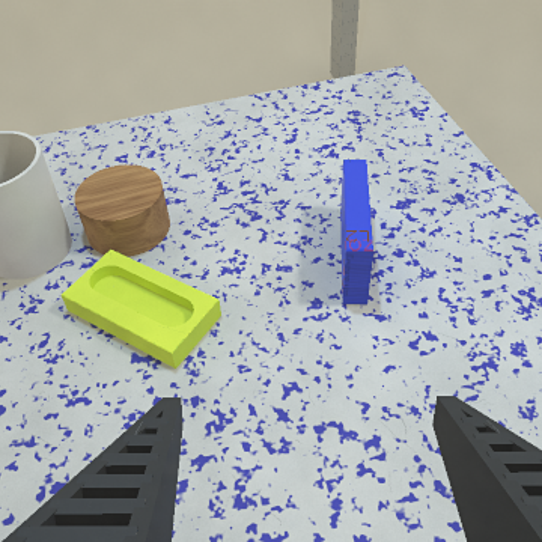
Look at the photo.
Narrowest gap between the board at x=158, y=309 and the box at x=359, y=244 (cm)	7
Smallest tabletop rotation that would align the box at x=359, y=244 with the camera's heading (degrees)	6
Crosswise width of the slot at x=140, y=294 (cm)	2
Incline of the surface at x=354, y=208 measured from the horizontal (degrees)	1
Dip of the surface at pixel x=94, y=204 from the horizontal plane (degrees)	0
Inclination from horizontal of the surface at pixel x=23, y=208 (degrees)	89
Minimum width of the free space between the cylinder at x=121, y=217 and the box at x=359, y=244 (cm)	12
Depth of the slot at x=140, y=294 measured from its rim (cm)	1
